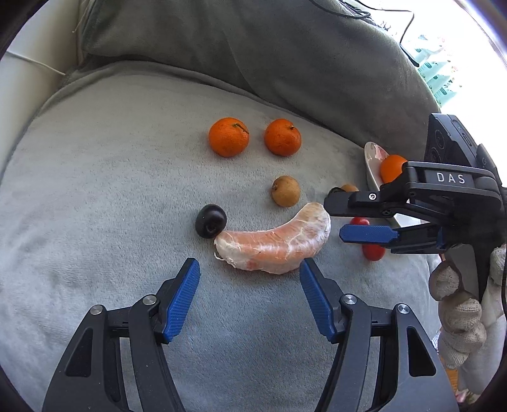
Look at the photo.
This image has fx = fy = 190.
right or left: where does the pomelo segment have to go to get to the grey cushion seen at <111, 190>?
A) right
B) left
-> B) left
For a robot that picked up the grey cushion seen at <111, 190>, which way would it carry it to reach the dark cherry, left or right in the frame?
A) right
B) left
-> A) right
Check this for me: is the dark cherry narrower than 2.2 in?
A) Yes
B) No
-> A) Yes
